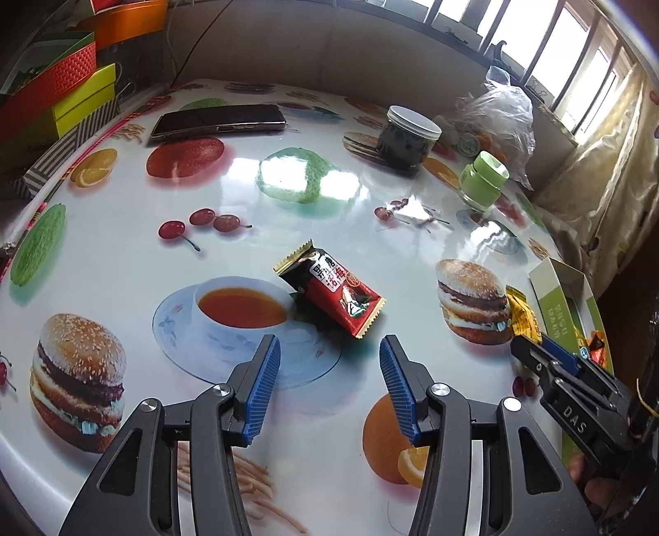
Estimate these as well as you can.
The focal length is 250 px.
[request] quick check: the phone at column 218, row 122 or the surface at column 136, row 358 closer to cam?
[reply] the surface at column 136, row 358
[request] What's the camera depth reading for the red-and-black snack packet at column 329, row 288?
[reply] roughly 14.0 centimetres
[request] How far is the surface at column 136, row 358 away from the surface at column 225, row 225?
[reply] roughly 10.8 centimetres
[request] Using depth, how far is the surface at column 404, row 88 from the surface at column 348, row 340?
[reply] roughly 52.0 centimetres
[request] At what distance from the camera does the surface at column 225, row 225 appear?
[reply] roughly 16.7 centimetres
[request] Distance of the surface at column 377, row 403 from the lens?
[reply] roughly 12.7 centimetres
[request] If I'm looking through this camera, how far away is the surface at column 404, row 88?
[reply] roughly 40.2 centimetres
